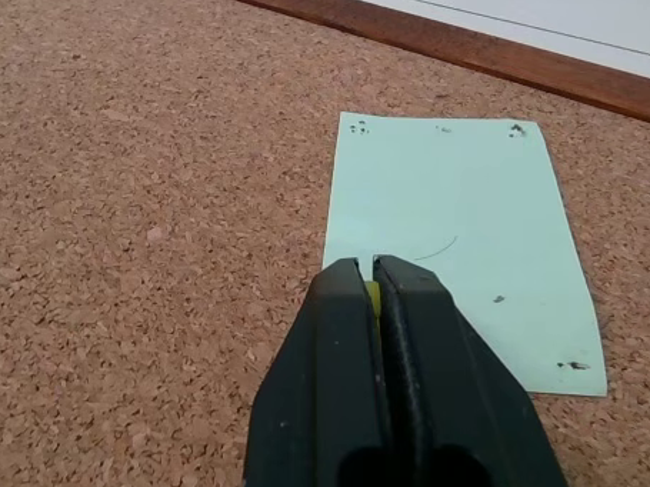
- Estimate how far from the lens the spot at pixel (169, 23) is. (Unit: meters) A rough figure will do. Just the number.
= 0.19
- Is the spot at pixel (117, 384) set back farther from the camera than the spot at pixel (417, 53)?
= no
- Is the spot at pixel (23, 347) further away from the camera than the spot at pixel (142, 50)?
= no
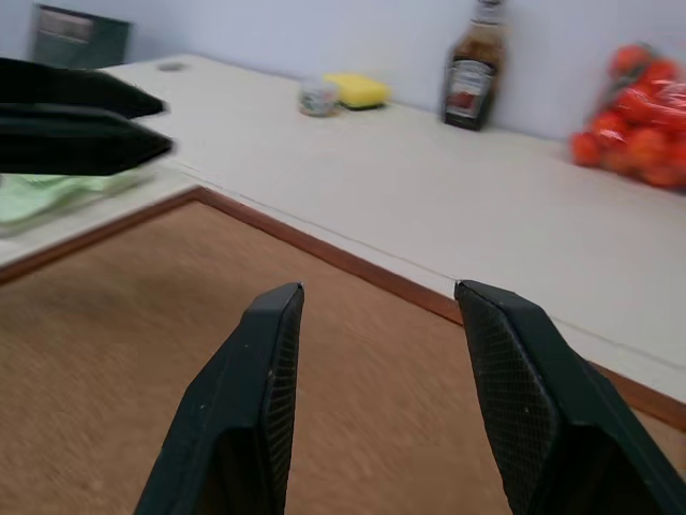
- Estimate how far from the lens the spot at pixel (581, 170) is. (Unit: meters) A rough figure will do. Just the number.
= 0.52
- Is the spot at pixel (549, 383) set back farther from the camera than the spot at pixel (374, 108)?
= no
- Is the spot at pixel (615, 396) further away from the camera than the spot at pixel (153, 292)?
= no
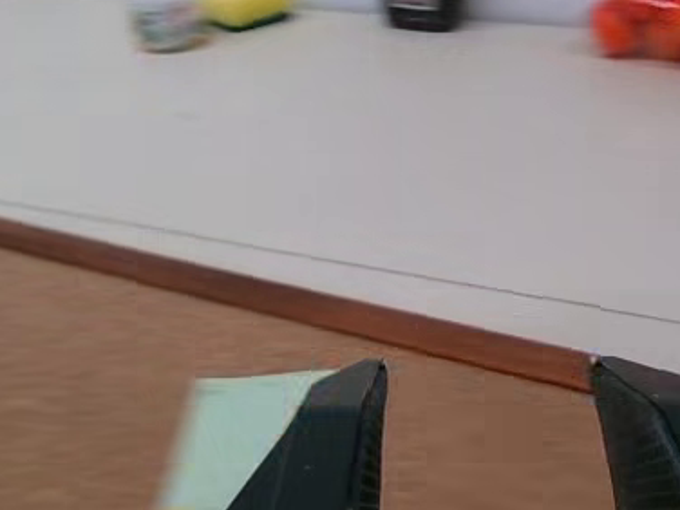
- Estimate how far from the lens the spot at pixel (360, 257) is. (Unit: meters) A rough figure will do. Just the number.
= 0.33
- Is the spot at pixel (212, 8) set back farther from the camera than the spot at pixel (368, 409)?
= yes
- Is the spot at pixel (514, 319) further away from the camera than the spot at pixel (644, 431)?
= yes
